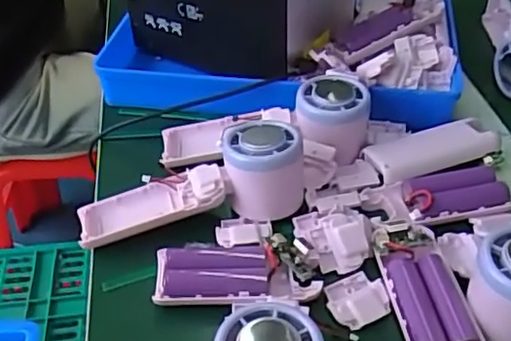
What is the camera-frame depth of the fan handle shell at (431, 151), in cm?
47.9
